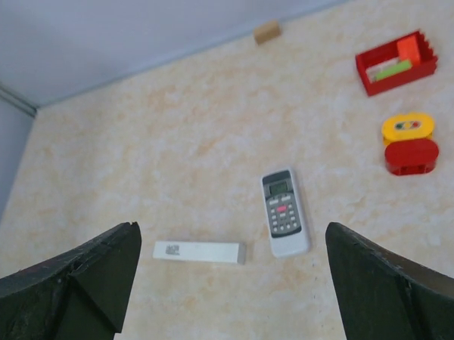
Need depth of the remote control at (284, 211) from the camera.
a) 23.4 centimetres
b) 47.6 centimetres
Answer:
b
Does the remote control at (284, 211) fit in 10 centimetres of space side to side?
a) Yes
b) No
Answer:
a
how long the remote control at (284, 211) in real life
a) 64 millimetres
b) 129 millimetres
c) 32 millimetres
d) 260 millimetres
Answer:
b
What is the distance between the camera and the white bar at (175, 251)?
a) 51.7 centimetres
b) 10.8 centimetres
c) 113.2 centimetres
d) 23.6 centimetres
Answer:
a
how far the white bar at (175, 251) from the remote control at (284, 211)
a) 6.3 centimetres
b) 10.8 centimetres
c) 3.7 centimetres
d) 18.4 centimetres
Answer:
d
